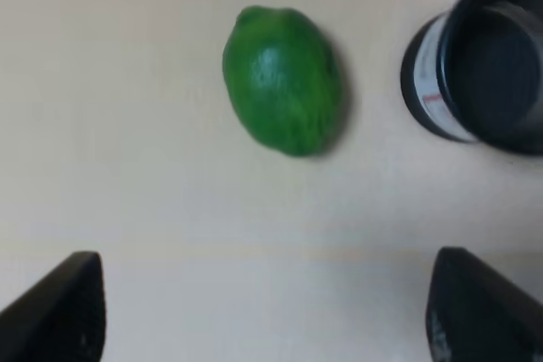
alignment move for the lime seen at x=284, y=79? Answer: Right: 1.6 centimetres / up: 0.0 centimetres.
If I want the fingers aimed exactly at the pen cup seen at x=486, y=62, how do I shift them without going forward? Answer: Right: 9.9 centimetres / up: 1.5 centimetres.
